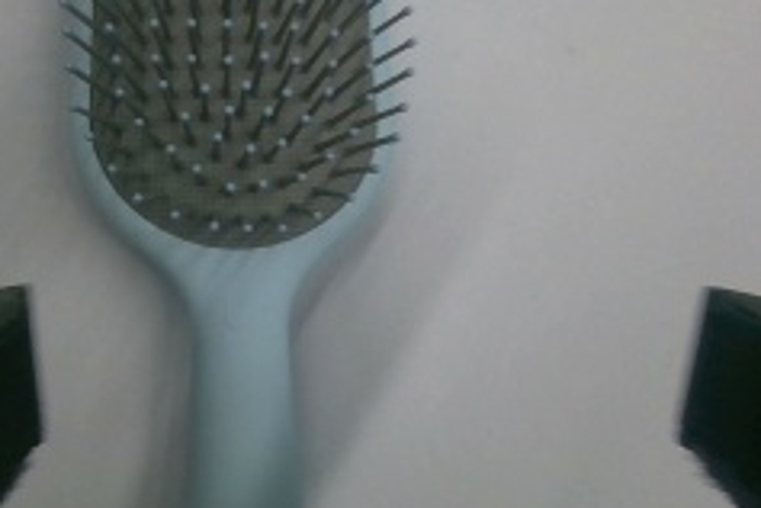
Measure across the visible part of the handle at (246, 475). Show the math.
Actual size ≈ 2.2 cm
Endpoints: (191, 475), (300, 475)
Size in the image = 300 - 191 = 109 px
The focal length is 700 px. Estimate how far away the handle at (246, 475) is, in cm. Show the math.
Distance = focal length * actual size / size in the image = 700 * 2.2 / 109 = 14.1 cm
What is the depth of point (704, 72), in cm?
19.0
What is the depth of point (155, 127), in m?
0.140
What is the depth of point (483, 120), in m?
0.179
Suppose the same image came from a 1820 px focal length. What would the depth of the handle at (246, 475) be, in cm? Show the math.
Distance = focal length * actual size / size in the image = 1820 * 2.2 / 109 = 36.7 cm
